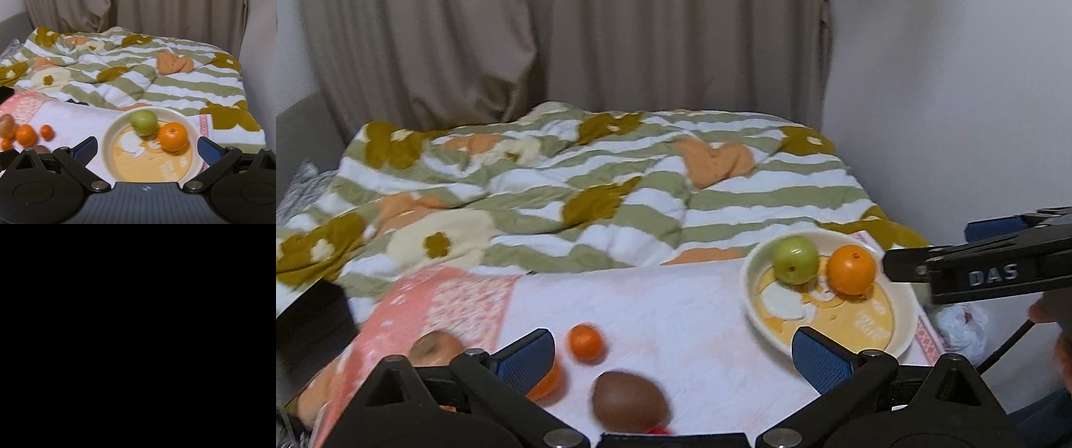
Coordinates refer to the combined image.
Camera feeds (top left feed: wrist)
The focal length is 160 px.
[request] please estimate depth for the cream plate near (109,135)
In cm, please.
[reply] It's 32.8 centimetres away.
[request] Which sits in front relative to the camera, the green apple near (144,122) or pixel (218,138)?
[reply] The green apple near (144,122), I think.
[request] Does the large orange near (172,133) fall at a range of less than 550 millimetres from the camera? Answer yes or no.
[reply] yes
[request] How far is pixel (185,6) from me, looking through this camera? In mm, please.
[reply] It's roughly 1047 millimetres from the lens.
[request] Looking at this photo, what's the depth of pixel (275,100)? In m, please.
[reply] Looks like 0.579 metres.
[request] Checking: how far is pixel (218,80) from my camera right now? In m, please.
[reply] Close to 0.744 metres.
